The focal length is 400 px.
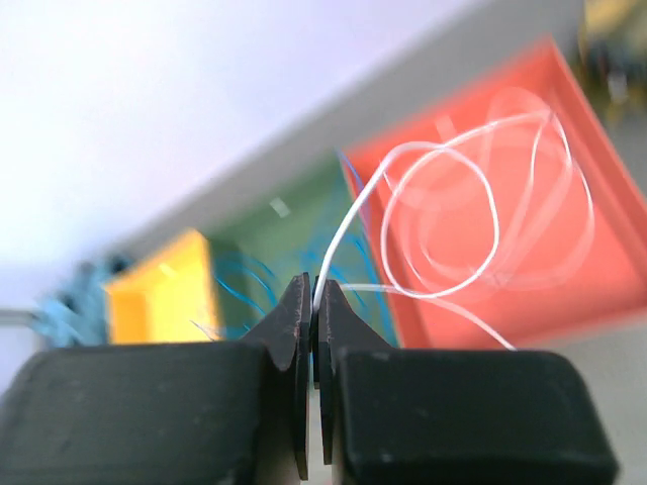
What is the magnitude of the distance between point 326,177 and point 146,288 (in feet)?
1.01

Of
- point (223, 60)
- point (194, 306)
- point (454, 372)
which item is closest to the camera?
point (454, 372)

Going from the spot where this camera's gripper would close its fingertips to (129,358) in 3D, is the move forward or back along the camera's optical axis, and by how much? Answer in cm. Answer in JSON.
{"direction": "back", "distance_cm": 11.5}

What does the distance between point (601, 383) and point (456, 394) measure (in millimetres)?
323

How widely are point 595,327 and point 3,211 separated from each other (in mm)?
638

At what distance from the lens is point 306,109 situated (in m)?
0.47

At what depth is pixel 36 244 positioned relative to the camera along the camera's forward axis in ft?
1.87

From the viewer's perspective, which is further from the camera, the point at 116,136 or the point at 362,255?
the point at 116,136

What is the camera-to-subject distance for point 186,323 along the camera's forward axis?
0.51 meters

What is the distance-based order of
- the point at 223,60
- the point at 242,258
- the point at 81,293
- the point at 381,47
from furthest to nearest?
the point at 81,293
the point at 242,258
the point at 381,47
the point at 223,60

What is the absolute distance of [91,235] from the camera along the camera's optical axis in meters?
0.59

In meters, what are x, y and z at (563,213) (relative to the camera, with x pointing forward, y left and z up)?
(0.313, -0.190, 0.023)

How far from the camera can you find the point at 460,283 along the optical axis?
0.34 metres

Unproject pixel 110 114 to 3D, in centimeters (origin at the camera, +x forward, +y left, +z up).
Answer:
(39.6, 21.7, 12.9)

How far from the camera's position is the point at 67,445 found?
3.0cm

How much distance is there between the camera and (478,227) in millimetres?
346

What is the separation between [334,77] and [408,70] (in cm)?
8.0

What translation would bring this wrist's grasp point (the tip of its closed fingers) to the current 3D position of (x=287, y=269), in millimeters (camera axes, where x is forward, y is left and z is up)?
(295, 39, -13)

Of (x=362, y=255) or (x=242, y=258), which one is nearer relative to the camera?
(x=362, y=255)

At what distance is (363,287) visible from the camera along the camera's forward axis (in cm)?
38.9

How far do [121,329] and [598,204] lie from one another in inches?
21.14

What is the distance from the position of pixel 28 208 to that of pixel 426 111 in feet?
1.62

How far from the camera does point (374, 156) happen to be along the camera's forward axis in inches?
14.17

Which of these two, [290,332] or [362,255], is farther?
[362,255]

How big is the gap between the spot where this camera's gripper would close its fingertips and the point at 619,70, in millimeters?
240

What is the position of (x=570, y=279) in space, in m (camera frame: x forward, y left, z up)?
(0.303, -0.189, -0.029)

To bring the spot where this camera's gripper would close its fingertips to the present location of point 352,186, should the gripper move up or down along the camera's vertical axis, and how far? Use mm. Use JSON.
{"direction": "up", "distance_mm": 68}
